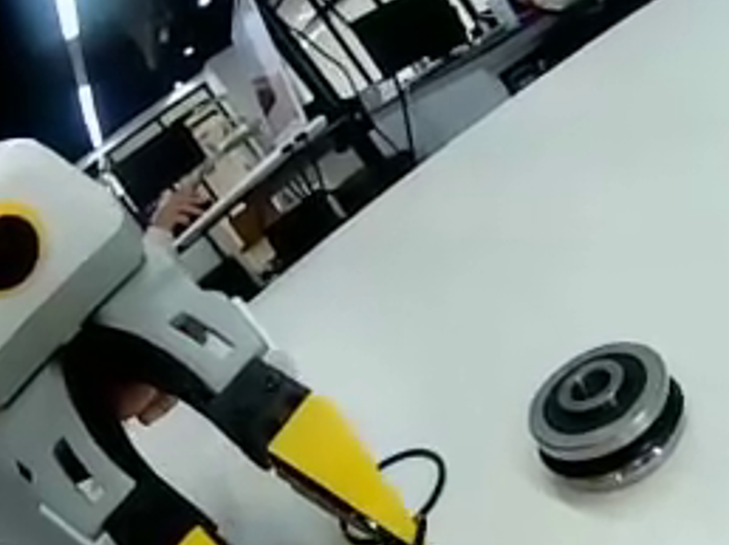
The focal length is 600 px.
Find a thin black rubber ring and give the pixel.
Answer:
[408,475]

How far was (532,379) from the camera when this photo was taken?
211mm

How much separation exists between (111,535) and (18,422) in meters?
0.055

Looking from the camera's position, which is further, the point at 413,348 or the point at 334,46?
the point at 334,46

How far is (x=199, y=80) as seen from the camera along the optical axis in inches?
193.33

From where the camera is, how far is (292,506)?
0.237 m

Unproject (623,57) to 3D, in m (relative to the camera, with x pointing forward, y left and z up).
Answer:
(0.617, -0.294, 0.254)

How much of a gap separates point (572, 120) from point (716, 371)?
1.302 ft

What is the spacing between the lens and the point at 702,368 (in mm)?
158

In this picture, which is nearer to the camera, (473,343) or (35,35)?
(473,343)

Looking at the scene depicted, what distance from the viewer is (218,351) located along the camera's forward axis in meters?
0.171

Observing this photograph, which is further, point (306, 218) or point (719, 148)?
point (306, 218)

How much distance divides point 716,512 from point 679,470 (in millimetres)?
19

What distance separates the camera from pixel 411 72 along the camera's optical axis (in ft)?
9.038

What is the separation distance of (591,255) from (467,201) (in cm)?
21.9

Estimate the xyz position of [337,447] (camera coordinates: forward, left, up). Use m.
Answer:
(0.149, 0.007, -0.045)

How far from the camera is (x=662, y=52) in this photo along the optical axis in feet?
1.757

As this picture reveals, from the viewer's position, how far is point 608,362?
0.518 feet
